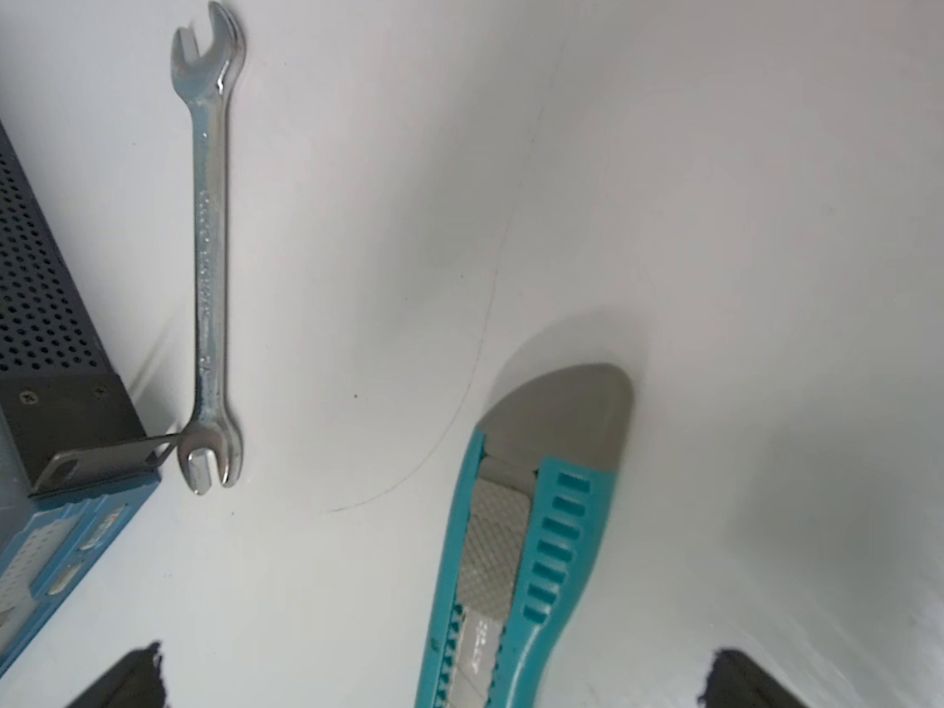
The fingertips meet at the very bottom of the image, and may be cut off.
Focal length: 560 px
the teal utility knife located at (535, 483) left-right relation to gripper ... right
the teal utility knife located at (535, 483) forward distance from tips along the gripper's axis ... 3.7 cm
